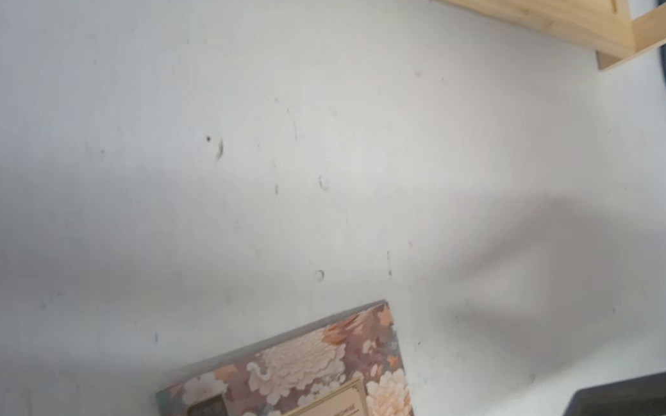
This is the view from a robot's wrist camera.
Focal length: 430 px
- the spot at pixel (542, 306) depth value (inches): 8.2
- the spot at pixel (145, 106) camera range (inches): 5.0
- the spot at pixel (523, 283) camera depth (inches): 8.0
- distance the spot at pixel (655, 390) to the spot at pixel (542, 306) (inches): 3.9
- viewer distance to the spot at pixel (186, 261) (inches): 4.9
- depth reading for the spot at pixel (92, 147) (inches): 4.7
